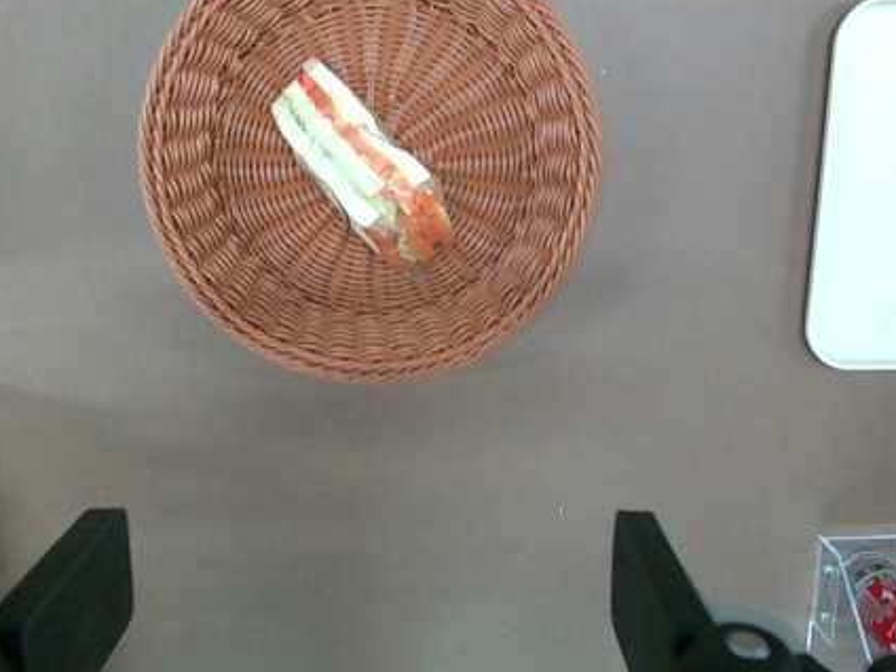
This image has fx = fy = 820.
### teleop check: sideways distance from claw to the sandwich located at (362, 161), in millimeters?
Something like 30 mm left.

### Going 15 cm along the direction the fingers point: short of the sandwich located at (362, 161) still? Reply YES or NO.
YES

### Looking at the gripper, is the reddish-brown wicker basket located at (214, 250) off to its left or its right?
For the reddish-brown wicker basket located at (214, 250), it's left.

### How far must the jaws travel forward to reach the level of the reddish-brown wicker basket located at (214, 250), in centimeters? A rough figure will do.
I'd say 40 cm.

